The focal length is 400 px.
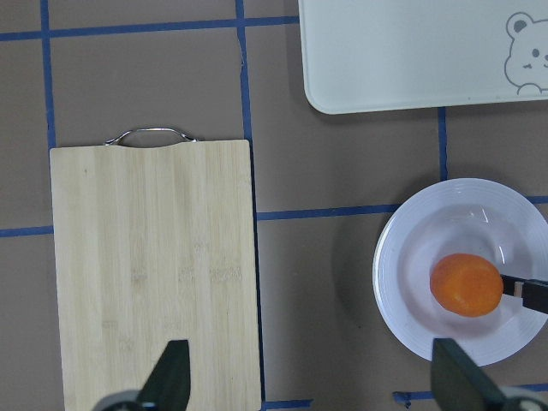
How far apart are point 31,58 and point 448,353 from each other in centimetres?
55.3

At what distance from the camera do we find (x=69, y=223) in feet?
1.570

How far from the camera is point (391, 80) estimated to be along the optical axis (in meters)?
0.487

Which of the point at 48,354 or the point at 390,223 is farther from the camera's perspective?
the point at 48,354

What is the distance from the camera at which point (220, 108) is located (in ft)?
1.603

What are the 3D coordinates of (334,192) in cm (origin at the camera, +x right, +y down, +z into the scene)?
(7.2, -1.8, 49.2)

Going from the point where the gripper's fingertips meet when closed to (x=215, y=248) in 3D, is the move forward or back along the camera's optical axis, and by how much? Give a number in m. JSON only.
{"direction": "forward", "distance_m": 0.318}

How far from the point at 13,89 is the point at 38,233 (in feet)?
0.589

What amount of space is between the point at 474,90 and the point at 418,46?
0.088m

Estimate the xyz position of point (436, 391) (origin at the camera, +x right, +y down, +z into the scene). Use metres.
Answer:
(0.058, 0.067, 0.143)

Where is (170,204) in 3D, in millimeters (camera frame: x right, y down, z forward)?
(-127, -4, 479)

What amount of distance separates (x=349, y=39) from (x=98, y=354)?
0.491 m

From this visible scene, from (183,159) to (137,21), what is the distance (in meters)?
0.180

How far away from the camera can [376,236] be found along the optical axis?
0.495m

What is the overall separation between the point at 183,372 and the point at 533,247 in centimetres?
47.3

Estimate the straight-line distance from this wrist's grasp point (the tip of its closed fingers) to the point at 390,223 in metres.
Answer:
0.324

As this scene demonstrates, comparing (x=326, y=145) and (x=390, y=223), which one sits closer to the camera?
(x=390, y=223)

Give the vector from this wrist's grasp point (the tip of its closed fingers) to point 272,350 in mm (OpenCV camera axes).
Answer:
(-17, 122, 335)

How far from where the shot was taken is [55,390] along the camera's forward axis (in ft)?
1.620

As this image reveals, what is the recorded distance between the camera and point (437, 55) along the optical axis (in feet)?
1.598

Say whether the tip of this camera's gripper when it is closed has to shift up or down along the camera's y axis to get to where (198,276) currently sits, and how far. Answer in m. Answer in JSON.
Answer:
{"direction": "down", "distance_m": 0.027}

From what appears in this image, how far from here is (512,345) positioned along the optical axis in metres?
0.474

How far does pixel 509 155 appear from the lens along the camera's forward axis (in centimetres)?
49.4

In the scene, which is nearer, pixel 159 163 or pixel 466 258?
pixel 466 258

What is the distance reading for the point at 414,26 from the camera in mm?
486
